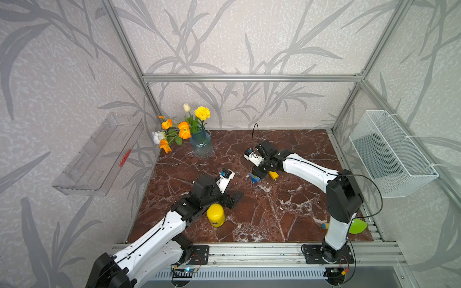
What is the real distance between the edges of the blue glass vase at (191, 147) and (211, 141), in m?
0.111
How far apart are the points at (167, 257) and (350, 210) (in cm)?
58.2
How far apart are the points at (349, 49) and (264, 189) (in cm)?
82.7
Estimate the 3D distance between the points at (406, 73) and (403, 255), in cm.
76.8
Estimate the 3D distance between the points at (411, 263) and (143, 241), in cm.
101.4
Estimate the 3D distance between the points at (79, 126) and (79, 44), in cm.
28.5
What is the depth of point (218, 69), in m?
0.947
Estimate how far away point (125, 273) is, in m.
0.403
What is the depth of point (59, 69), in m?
0.548
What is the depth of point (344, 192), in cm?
52.9
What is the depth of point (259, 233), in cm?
81.1
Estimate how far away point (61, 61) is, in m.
0.557
